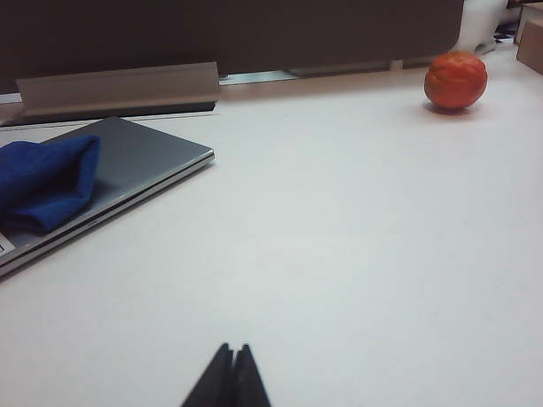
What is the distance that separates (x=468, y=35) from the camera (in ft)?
2.369

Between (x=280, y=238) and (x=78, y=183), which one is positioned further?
(x=78, y=183)

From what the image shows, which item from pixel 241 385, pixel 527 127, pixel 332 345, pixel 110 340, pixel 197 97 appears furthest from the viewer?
pixel 197 97

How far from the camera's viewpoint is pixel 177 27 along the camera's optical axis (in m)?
0.695

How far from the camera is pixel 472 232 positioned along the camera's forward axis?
334 millimetres

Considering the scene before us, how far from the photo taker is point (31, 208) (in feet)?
1.190

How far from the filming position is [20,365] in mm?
264

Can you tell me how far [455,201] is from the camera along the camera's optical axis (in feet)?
1.226

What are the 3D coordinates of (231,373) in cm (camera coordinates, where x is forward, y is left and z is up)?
(9.9, 1.0, -4.2)

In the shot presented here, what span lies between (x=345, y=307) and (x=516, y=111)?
422 mm

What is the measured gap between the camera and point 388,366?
23.8 cm

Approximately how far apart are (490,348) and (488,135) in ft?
1.057

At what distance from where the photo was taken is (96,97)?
2.424ft

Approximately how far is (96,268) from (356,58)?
576 mm

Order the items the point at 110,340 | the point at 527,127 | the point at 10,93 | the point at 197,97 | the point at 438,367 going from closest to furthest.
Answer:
the point at 438,367, the point at 110,340, the point at 527,127, the point at 197,97, the point at 10,93

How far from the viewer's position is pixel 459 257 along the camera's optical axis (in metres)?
0.311

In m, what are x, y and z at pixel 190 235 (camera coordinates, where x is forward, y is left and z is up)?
(0.368, 0.074, -0.029)

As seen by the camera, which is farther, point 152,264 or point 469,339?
point 152,264

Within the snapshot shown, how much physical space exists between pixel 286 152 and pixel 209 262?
20.8cm

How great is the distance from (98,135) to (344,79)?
0.425 meters

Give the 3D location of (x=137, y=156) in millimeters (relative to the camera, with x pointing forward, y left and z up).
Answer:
(480, 159, 56)

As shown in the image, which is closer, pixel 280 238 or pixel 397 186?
pixel 280 238

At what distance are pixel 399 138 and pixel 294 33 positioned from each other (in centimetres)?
31.6
